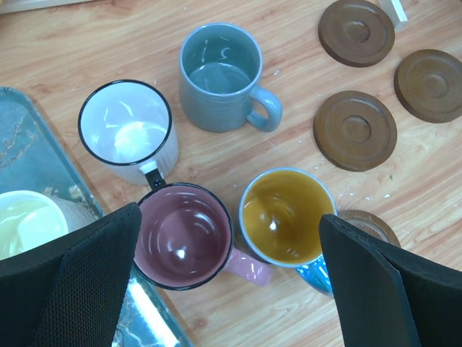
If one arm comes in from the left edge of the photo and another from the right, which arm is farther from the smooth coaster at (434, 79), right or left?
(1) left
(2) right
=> 1
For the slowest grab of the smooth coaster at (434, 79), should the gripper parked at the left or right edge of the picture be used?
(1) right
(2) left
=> 2
